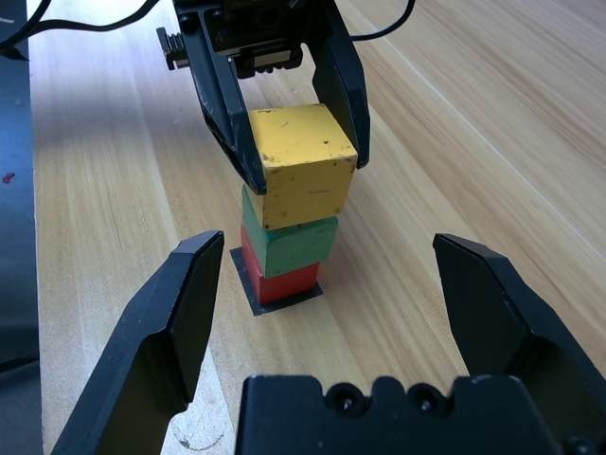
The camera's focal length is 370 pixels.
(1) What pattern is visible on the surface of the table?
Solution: The table surface displays a light wood-grain pattern.
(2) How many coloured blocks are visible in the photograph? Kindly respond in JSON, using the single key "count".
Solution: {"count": 3}
(3) How far back from the lens is the red block @ (285, 277)? Roughly is fine. Don't use digits.
Solution: twenty-three centimetres
(4) What's the 3D distance the yellow block @ (298, 164) to the spot at (44, 148)? Roughly is fine. Don't use digits.
Solution: twenty-six centimetres
(5) How far is the green block @ (294, 242) from me, looking through this camera? Roughly is fine. Don't use digits.
Solution: nineteen centimetres
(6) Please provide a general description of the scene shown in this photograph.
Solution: A black gripper reaches in from the top of the view and holds a yellow block above a green block, which rests on a red block. The stack stands on a dark square marking on a light wood-grained tabletop. The black fingers of another gripper, to which the camera appears to belong, frame the lower part of the view.
